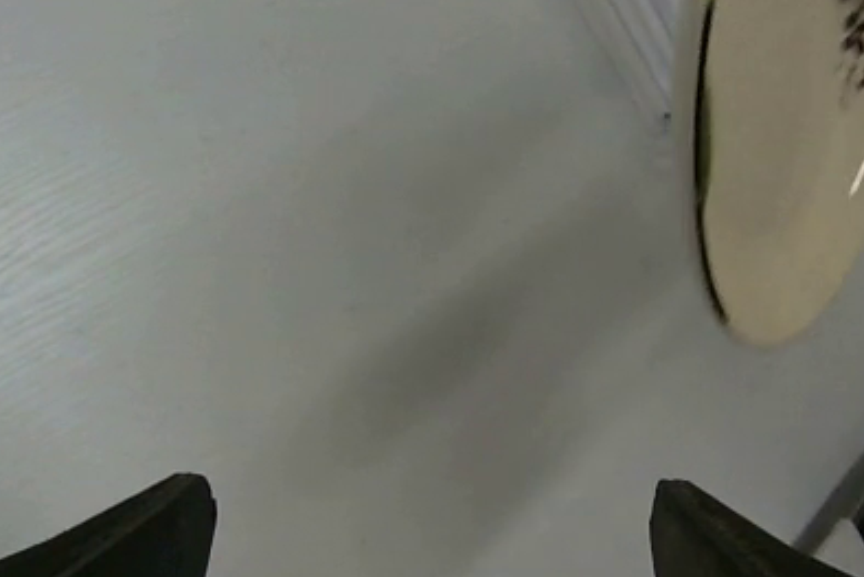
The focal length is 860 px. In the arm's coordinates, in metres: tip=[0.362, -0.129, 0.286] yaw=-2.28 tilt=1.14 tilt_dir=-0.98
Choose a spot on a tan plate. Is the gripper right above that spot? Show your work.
Tan plate: at (792, 75)
Spot straight below the gripper: (137, 533)
Error right in the image ~ 0.127 m
Error up in the image ~ 0.127 m
Image right, in the arm's axes = (cos(yaw), sin(yaw)) = (cos(-2.28), sin(-2.28)) = (-0.651, -0.759)
Image up, in the arm's axes = (-sin(yaw), cos(yaw)) = (0.759, -0.651)
Move = error right * image right + error up * image up = 0.127 * (-0.651, -0.759) + 0.127 * (0.759, -0.651) = (0.014, -0.179) m
Target = tip + move = (0.362, -0.129) + (0.014, -0.179) = (0.376, -0.308) m
Distance to move = sqrt(0.014**2 + (-0.179)**2) = 0.180 m
Lined up (within 0.02 m)? 0.180 >= 0.02, so no
